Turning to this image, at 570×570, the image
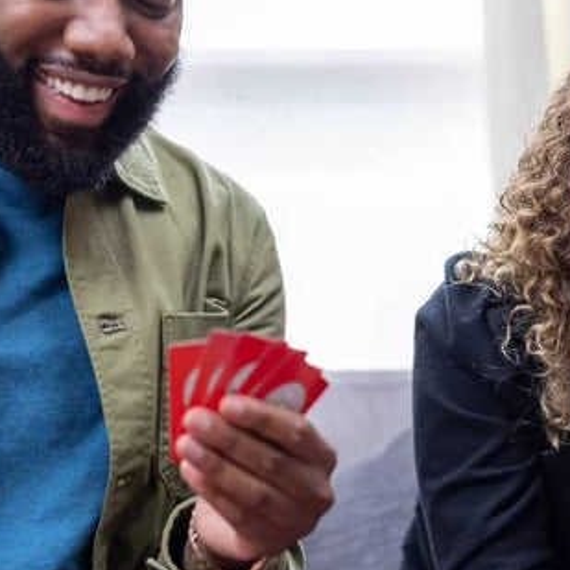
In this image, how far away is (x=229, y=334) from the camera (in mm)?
1279

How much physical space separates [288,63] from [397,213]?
0.29m

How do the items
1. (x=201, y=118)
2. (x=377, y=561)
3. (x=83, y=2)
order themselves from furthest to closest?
1. (x=201, y=118)
2. (x=377, y=561)
3. (x=83, y=2)

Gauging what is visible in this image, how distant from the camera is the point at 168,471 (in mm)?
1501

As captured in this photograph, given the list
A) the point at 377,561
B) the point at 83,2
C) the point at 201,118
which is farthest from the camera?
the point at 201,118

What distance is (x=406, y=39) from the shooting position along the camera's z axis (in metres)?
2.73

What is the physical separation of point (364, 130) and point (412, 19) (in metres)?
0.24

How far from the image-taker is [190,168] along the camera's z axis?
5.46 feet

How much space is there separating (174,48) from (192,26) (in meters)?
0.33

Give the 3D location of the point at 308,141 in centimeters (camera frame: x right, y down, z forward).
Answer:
(4, -21, 252)

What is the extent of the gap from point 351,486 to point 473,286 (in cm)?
47

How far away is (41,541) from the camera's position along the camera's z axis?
4.73 feet

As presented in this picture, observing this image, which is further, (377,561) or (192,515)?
(377,561)

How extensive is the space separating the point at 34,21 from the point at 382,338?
1.04 metres

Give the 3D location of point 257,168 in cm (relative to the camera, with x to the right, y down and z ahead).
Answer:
(-4, -16, 242)

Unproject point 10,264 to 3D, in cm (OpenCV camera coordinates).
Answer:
(-24, -2, 153)

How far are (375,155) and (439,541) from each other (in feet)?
3.31

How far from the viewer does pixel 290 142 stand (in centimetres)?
249

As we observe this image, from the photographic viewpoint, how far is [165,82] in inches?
60.4

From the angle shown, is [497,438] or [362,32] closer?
[497,438]

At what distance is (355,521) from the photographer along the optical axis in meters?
2.08

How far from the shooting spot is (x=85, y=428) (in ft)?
4.87
